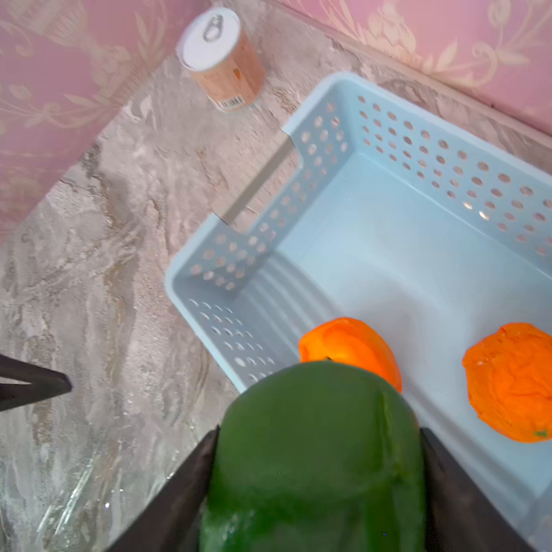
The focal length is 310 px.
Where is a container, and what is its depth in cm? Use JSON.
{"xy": [214, 48], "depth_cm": 33.1}
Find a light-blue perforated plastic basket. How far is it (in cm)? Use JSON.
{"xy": [416, 234], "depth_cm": 27.4}
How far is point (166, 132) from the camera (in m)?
0.410
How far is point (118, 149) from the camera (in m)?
0.427
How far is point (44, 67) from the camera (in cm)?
42.5
